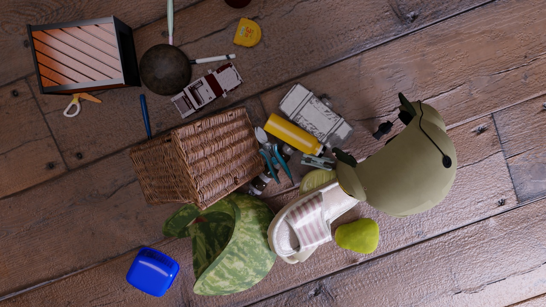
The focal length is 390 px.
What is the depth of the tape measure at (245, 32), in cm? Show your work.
Edges: (253, 20), (244, 46)
Actual span parallel to the image plane ≈ 6.5 cm
Span in the image = sqrt((253 - 244)^2 + (46 - 20)^2) = 28 px
Depth = focal length * actual span / span in the image = 390 * 6.5 / 28 = 90.5 cm
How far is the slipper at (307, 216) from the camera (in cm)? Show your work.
Edges: (272, 251), (348, 194)
Actual span parallel to the image plane ≈ 20.8 cm
Span in the image = sqrt((348 - 272)^2 + (251 - 194)^2) = 95 px
Depth = focal length * actual span / span in the image = 390 * 20.8 / 95 = 85.4 cm
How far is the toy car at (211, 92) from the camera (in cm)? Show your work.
Edges: (177, 109), (237, 71)
Actual span parallel to the image plane ≈ 16.8 cm
Span in the image = sqrt((237 - 177)^2 + (109 - 71)^2) = 71 px
Depth = focal length * actual span / span in the image = 390 * 16.8 / 71 = 92.3 cm
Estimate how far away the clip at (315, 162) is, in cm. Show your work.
Edges: (301, 159), (332, 167)
Actual span parallel to the image plane ≈ 7.3 cm
Span in the image = sqrt((332 - 301)^2 + (167 - 159)^2) = 32 px
Depth = focal length * actual span / span in the image = 390 * 7.3 / 32 = 89.0 cm
